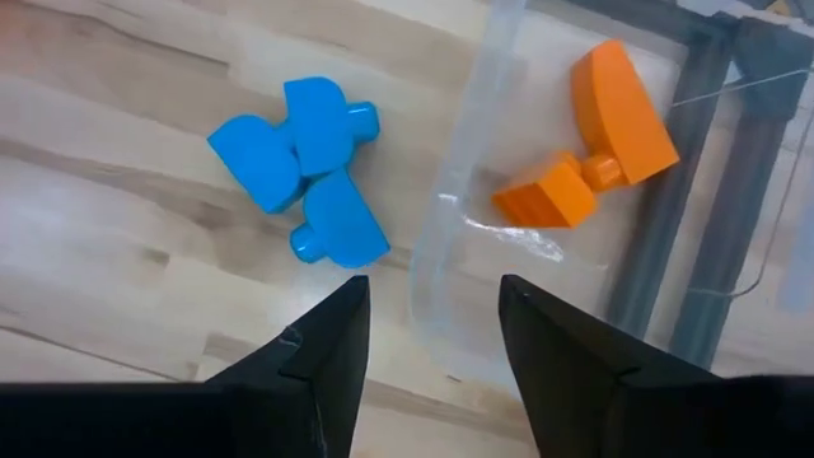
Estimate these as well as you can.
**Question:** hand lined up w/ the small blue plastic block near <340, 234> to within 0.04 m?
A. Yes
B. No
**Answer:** B.

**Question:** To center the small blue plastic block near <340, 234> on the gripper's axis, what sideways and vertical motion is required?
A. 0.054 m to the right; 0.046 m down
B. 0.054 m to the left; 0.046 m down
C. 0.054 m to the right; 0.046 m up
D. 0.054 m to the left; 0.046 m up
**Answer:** B.

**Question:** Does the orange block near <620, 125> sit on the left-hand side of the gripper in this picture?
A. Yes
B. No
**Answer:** B.

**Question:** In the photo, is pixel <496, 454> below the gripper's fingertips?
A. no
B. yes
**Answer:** B.

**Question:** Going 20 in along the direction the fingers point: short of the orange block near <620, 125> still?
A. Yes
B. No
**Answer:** B.

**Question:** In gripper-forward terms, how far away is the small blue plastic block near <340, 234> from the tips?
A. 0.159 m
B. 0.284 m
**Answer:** A.

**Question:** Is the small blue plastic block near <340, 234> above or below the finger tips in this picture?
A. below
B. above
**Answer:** B.

